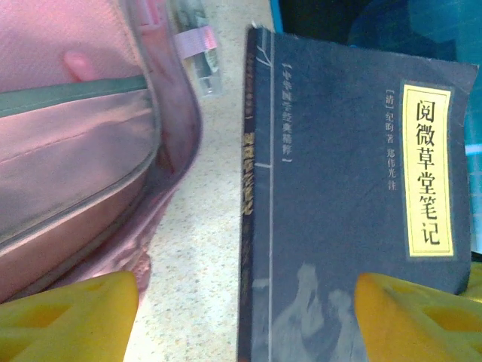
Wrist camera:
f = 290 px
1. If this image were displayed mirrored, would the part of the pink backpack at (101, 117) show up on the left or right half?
Right
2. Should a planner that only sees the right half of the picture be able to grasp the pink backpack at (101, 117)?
No
